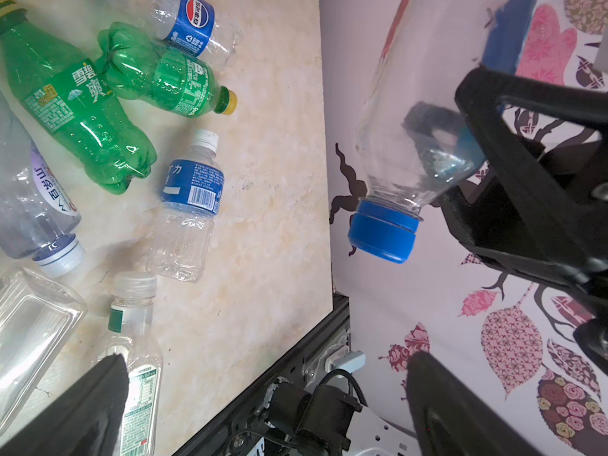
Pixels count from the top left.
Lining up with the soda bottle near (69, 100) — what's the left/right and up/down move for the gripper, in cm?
Left: 14.5 centimeters; up: 4.6 centimeters
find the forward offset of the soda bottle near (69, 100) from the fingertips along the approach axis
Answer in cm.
About 17.8 centimeters
